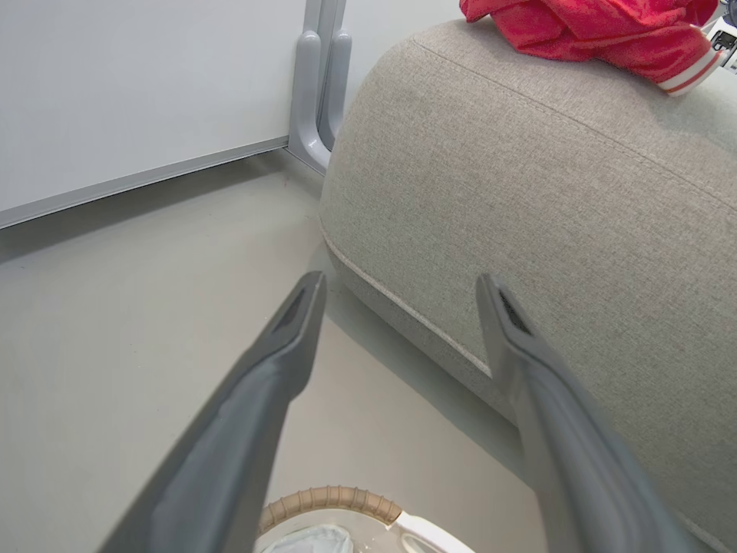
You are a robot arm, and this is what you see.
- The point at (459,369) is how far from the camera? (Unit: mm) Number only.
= 381
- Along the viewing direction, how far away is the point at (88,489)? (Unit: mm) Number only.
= 310
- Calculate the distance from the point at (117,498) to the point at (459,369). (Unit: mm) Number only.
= 318
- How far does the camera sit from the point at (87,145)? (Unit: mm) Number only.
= 404
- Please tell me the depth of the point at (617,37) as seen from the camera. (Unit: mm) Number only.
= 241
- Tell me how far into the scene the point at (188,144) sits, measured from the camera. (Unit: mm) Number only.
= 496
